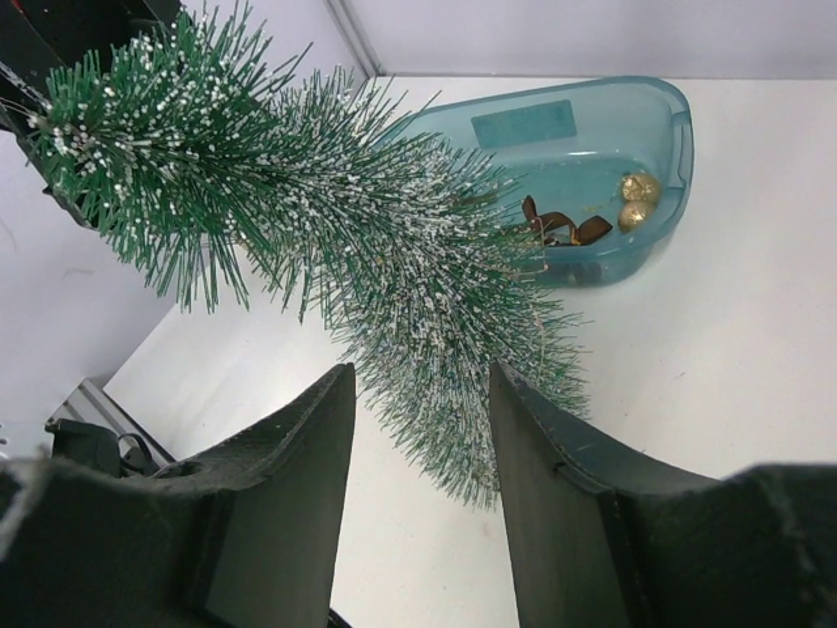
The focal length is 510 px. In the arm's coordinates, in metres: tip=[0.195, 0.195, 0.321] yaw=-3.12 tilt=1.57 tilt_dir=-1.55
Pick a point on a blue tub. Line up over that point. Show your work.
Blue tub: pixel (670, 169)
Going straight down, the gripper lands at: (592, 589)
Offset right in the image ≈ 0.147 m
Offset up in the image ≈ 0.309 m
Image right, in the arm's axes = (cos(yaw), sin(yaw)) = (cos(-3.12), sin(-3.12)) = (-1.000, -0.022)
Image up, in the arm's axes = (-sin(yaw), cos(yaw)) = (0.022, -1.000)
Move = offset right × image right + offset up × image up = 0.147 × (-1.000, -0.022) + 0.309 × (0.022, -1.000) = (-0.140, -0.312) m
Goal = tip + move = (0.195, 0.195) + (-0.140, -0.312) = (0.055, -0.117) m
Distance to move = √((-0.140)² + (-0.312)²) = 0.342 m
Lined up before the move (within 0.02 m)? 0.342 ≥ 0.02, so no
